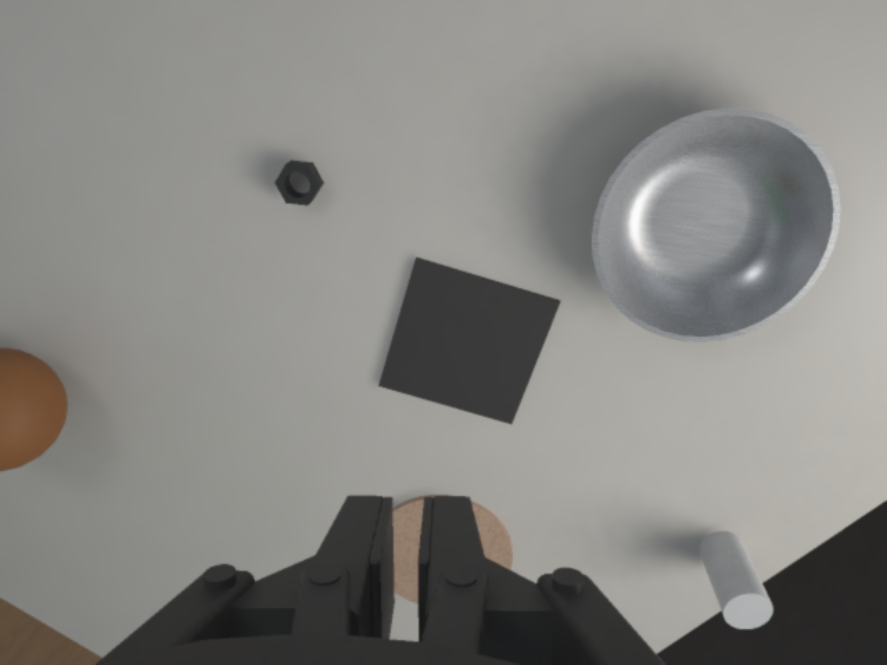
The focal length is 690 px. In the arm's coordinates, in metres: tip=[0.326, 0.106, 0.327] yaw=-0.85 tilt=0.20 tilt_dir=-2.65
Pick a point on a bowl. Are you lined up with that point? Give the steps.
Bowl: pixel (715, 225)
Going straight down, the gripper lands at: (460, 220)
Gap right in the image ≈ 0.125 m
Gap up in the image ≈ 0.001 m
Image right, in the arm's axes = (cos(yaw), sin(yaw)) = (cos(-0.85), sin(-0.85)) = (0.660, -0.751)
Image up, in the arm's axes = (-sin(yaw), cos(yaw)) = (0.751, 0.660)
Move = gap right × image right + gap up × image up = 0.125 × (0.660, -0.751) + 0.001 × (0.751, 0.660) = (0.083, -0.093) m
Goal = tip + move = (0.326, 0.106) + (0.083, -0.093) = (0.409, 0.013) m
Distance to move = √(0.083² + (-0.093)²) = 0.125 m
Lined up (within 0.02 m)? 0.125 ≥ 0.02, so no
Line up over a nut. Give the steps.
Nut: pixel (287, 187)
Going straight down, the gripper lands at: (460, 220)
Gap right in the image ≈ -0.085 m
Gap up in the image ≈ 0.017 m
Image right, in the arm's axes = (cos(yaw), sin(yaw)) = (cos(-0.85), sin(-0.85)) = (0.660, -0.751)
Image up, in the arm's axes = (-sin(yaw), cos(yaw)) = (0.751, 0.660)
Move = gap right × image right + gap up × image up = -0.085 × (0.660, -0.751) + 0.017 × (0.751, 0.660) = (-0.043, 0.075) m
Goal = tip + move = (0.326, 0.106) + (-0.043, 0.075) = (0.283, 0.181) m
Distance to move = √((-0.043)² + 0.075²) = 0.086 m
Lined up before the move (within 0.02 m)? 0.086 ≥ 0.02, so no
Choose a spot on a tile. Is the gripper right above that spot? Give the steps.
Tile: pixel (466, 341)
Going straight down, the gripper lands at: (460, 220)
Gap right in the image ≈ 0.004 m
Gap up in the image ≈ -0.066 m
Image right, in the arm's axes = (cos(yaw), sin(yaw)) = (cos(-0.85), sin(-0.85)) = (0.660, -0.751)
Image up, in the arm's axes = (-sin(yaw), cos(yaw)) = (0.751, 0.660)
Move = gap right × image right + gap up × image up = 0.004 × (0.660, -0.751) + (-0.066) × (0.751, 0.660) = (-0.047, -0.047) m
Goal = tip + move = (0.326, 0.106) + (-0.047, -0.047) = (0.279, 0.059) m
Distance to move = √((-0.047)² + (-0.047)²) = 0.066 m
Lined up (within 0.02 m)? 0.066 ≥ 0.02, so no
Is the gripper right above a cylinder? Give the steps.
Cylinder: pixel (735, 581)
Going straight down, the gripper lands at: (460, 220)
Gap right in the image ≈ 0.154 m
Gap up in the image ≈ -0.190 m
Image right, in the arm's axes = (cos(yaw), sin(yaw)) = (cos(-0.85), sin(-0.85)) = (0.660, -0.751)
Image up, in the arm's axes = (-sin(yaw), cos(yaw)) = (0.751, 0.660)
Move = gap right × image right + gap up × image up = 0.154 × (0.660, -0.751) + (-0.190) × (0.751, 0.660) = (-0.041, -0.241) m
Goal = tip + move = (0.326, 0.106) + (-0.041, -0.241) = (0.285, -0.135) m
Distance to move = √((-0.041)² + (-0.241)²) = 0.244 m
Lined up (within 0.02 m)? 0.244 ≥ 0.02, so no
